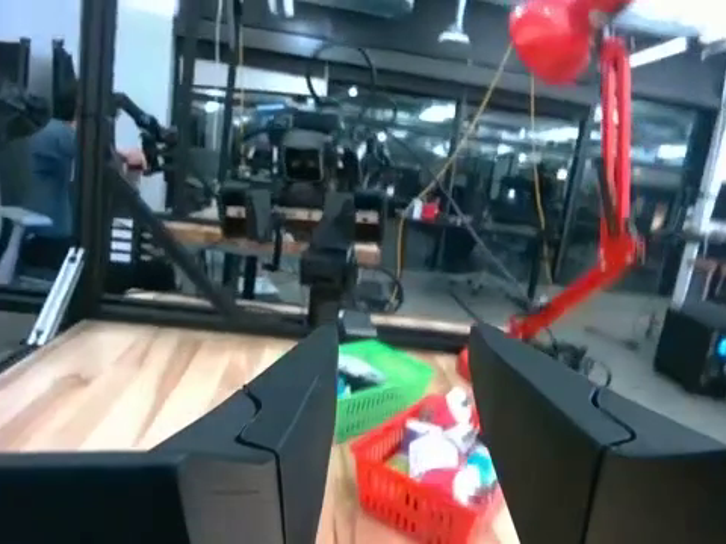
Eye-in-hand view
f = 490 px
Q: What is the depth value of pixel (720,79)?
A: I'd estimate 4.09 m.
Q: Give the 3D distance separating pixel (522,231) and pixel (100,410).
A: ~4.44 m
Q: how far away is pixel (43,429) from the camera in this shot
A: Looks like 0.45 m.
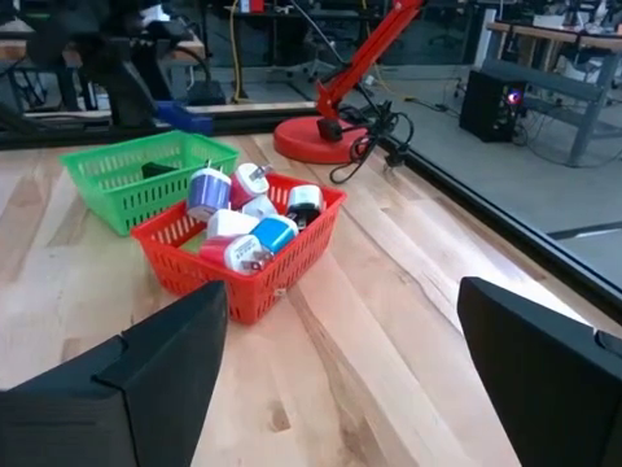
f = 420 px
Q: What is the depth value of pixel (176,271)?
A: I'd estimate 0.31 m.
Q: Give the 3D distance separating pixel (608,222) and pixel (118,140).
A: ~2.44 m
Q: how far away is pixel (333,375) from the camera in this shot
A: Looks like 0.28 m.
